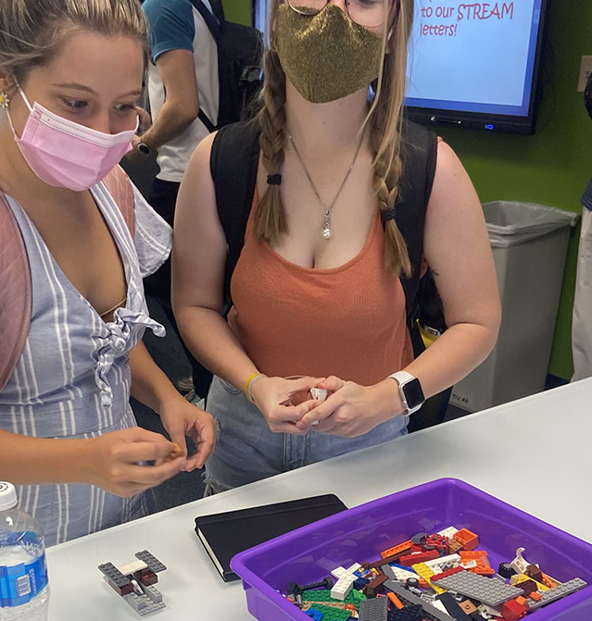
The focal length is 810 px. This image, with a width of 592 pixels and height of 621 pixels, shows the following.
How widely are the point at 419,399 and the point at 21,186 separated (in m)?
0.63

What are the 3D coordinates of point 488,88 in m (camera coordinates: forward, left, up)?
(3.07, -0.72, 0.83)

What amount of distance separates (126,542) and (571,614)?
53cm

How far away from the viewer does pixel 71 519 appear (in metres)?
1.08

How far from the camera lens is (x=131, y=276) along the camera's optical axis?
44.1 inches

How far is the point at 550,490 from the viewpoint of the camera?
118 centimetres

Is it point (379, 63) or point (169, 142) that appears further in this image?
point (169, 142)

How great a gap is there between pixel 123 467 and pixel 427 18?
2782mm

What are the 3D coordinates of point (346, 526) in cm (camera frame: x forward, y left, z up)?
(99, -6, -26)

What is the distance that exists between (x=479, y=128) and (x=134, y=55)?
2362mm

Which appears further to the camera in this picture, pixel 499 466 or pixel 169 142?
pixel 169 142

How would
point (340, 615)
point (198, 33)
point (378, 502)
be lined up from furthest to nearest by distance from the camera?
point (198, 33), point (378, 502), point (340, 615)

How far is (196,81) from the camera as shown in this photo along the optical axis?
8.67 feet

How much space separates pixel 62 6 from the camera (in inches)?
36.9

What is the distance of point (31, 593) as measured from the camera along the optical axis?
2.45 ft

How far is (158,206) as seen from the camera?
9.09ft

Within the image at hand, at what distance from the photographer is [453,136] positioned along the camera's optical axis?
3.36 metres

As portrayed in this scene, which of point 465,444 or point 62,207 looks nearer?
point 62,207

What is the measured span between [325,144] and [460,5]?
2083 mm

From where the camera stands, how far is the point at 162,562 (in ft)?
3.24

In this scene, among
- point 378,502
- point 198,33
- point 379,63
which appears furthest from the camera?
point 198,33

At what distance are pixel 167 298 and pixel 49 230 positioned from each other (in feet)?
5.82

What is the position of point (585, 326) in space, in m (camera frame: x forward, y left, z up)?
(2.78, -0.97, -0.05)
